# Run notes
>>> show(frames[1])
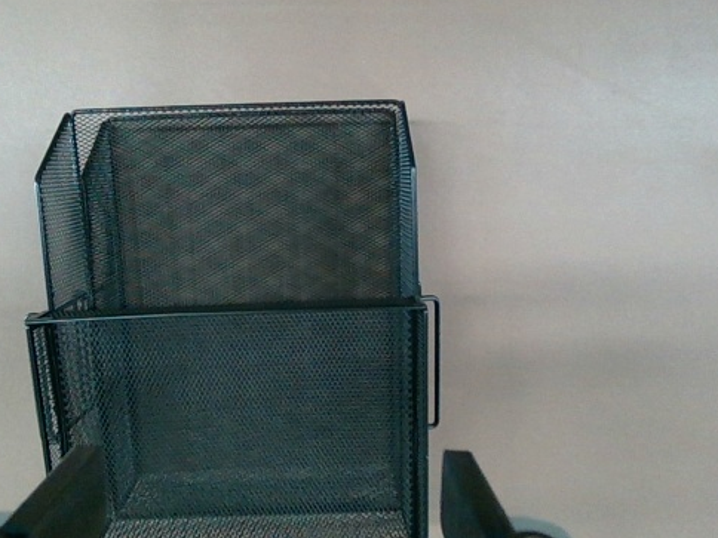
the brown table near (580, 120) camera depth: 49.8 cm
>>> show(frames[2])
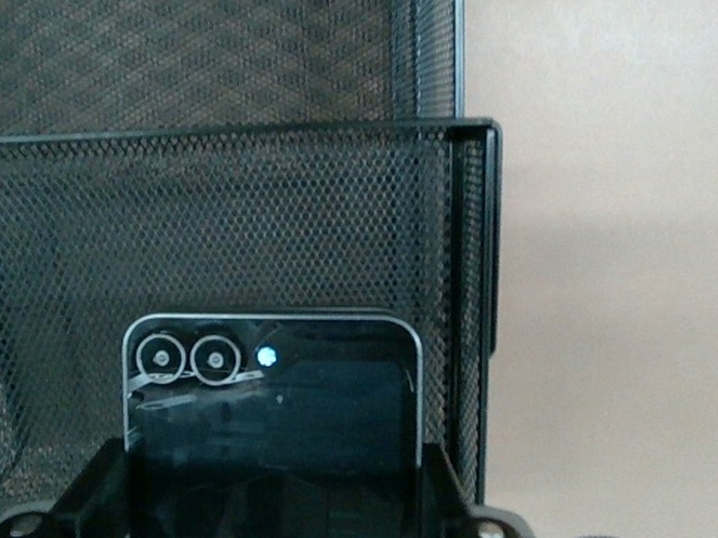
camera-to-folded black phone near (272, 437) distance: 14.1 cm
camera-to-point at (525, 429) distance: 39.1 cm
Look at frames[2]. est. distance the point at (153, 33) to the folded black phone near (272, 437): 24.6 cm
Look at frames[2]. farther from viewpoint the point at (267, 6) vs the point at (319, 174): The point at (267, 6)
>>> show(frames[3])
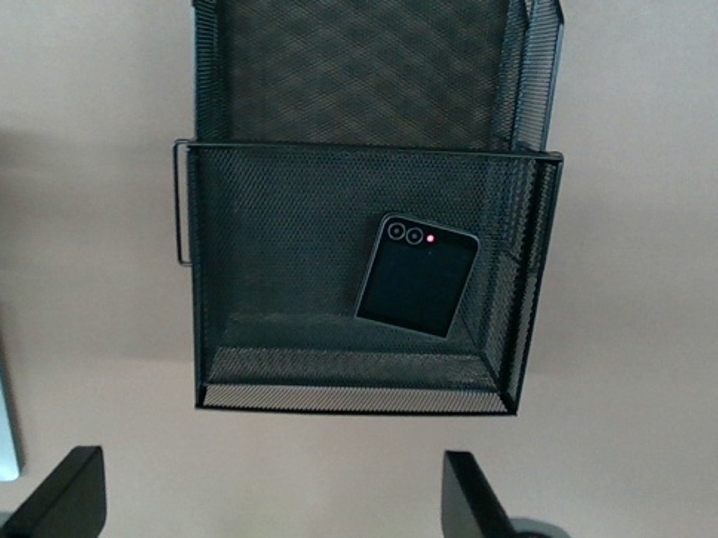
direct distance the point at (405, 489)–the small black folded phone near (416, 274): 34.2 cm
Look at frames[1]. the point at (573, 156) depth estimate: 50.3 cm
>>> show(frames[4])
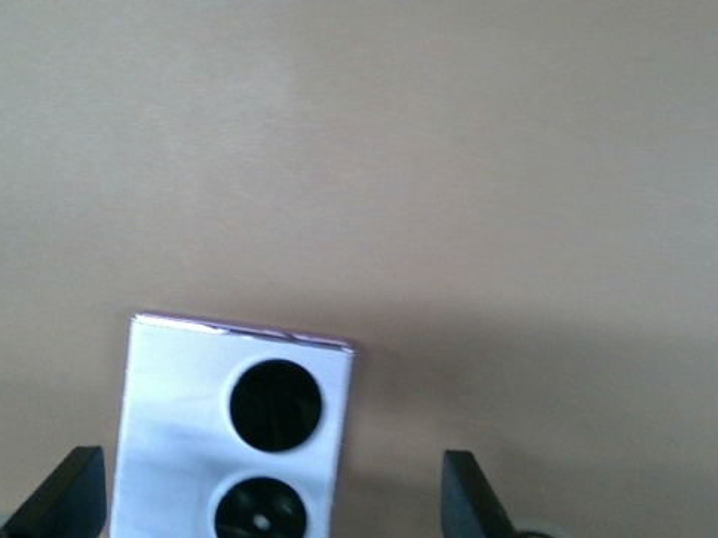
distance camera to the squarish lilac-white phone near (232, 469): 18.8 cm
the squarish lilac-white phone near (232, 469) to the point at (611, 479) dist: 13.6 cm
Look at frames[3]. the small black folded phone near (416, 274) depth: 41.5 cm
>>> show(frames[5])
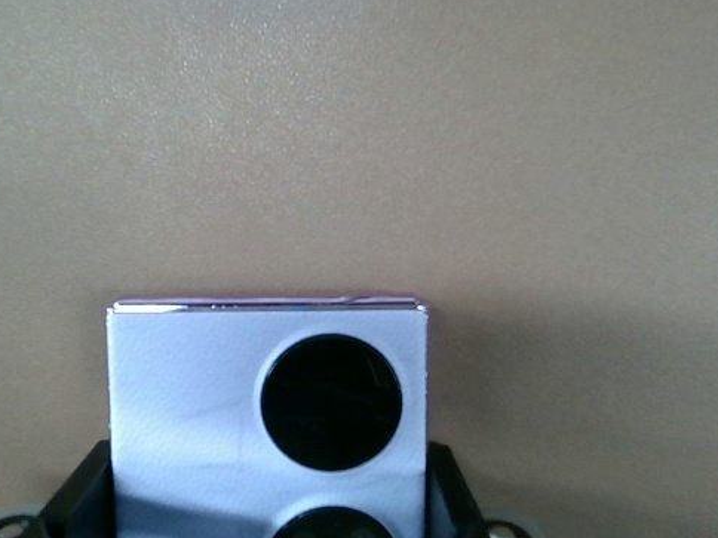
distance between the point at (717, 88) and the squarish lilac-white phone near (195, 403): 14.9 cm
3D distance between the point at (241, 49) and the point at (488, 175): 7.0 cm
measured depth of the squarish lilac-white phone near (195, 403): 13.0 cm
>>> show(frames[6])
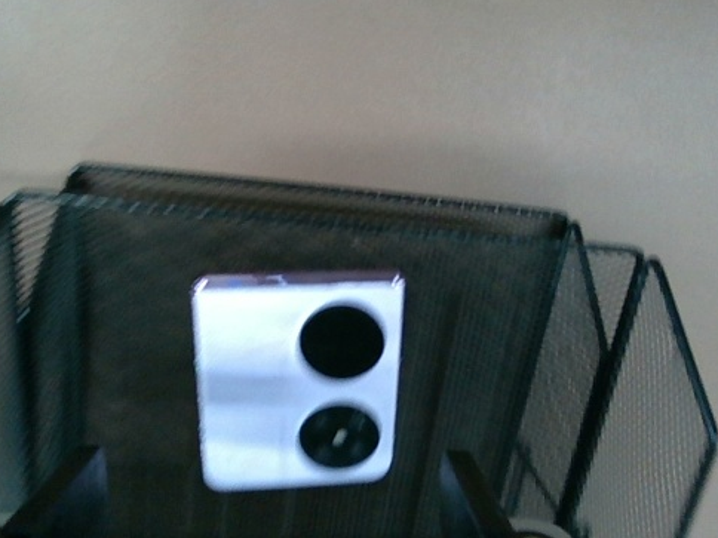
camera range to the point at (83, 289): 26.9 cm
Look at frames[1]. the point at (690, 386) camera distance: 54.7 cm
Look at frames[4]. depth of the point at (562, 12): 20.2 cm
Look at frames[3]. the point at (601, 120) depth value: 53.3 cm
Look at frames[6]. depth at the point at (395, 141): 27.5 cm
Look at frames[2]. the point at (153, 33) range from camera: 29.7 cm
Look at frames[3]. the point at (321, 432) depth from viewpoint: 61.9 cm
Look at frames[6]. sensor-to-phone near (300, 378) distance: 20.8 cm
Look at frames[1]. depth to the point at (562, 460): 54.9 cm
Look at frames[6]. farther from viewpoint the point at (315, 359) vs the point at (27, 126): The point at (27, 126)
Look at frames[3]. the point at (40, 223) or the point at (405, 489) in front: The point at (40, 223)
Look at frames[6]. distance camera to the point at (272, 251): 27.9 cm
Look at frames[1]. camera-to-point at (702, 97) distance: 50.3 cm
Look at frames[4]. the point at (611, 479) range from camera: 21.5 cm
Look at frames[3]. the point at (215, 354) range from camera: 48.2 cm
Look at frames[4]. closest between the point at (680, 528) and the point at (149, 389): The point at (149, 389)
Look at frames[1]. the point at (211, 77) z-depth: 46.8 cm
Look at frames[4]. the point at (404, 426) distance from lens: 21.0 cm
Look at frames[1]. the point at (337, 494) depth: 52.3 cm
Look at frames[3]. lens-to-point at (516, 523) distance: 68.4 cm
